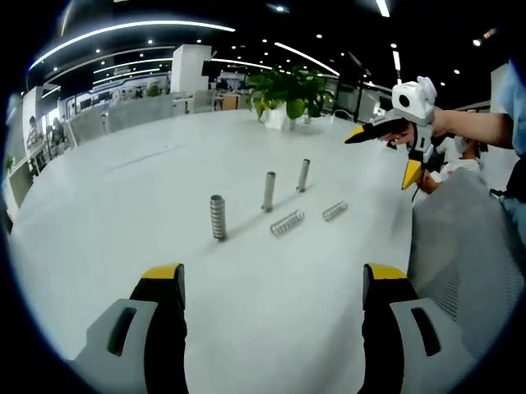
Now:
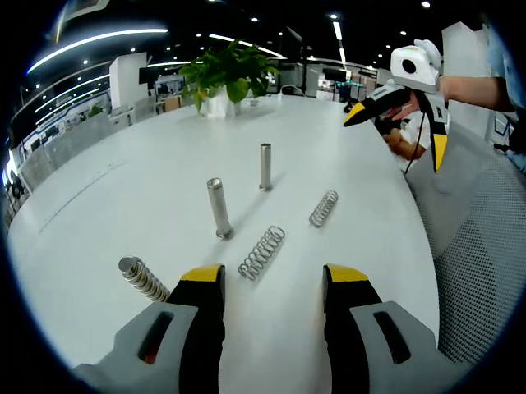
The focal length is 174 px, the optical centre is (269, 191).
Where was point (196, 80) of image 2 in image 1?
[260, 90]
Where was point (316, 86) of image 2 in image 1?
[370, 113]
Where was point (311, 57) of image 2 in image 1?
[370, 83]
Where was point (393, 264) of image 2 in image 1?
[373, 259]
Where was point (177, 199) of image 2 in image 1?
[237, 181]
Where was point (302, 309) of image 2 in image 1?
[302, 259]
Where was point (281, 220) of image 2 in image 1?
[305, 210]
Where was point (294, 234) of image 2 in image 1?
[311, 220]
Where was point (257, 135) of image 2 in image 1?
[304, 151]
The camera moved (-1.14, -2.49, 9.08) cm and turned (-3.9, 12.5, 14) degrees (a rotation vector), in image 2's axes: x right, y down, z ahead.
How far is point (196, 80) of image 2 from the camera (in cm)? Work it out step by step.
Same point in image 1: (260, 90)
Lens distortion: too large to triangulate
Estimated depth ≈ 49.5 cm
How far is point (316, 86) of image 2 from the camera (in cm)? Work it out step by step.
Same point in image 1: (370, 113)
Lens distortion: too large to triangulate
Estimated depth ≈ 490.4 cm
